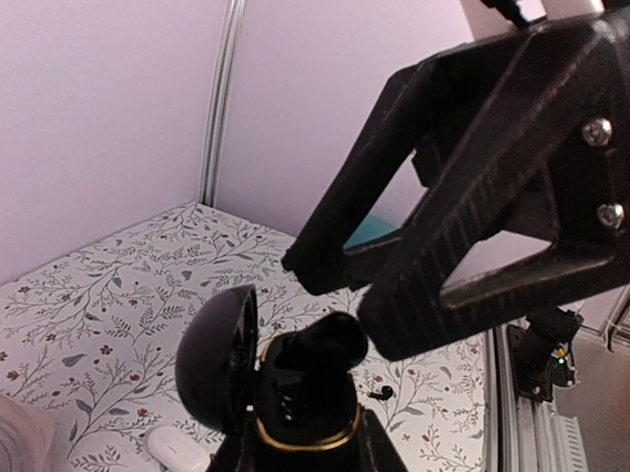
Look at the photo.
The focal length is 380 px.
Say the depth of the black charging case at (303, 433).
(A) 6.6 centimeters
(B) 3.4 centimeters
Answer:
(A) 6.6 centimeters
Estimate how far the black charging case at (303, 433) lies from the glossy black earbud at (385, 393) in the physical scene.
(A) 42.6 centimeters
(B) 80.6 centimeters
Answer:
(A) 42.6 centimeters
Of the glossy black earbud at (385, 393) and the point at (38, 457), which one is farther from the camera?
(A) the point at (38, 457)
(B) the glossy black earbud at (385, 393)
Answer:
(B) the glossy black earbud at (385, 393)
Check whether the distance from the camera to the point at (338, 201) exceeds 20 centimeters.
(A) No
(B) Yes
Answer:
(A) No
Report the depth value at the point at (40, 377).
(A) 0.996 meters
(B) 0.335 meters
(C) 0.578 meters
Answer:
(B) 0.335 meters
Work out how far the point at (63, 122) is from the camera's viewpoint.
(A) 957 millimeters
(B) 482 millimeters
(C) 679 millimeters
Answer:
(B) 482 millimeters
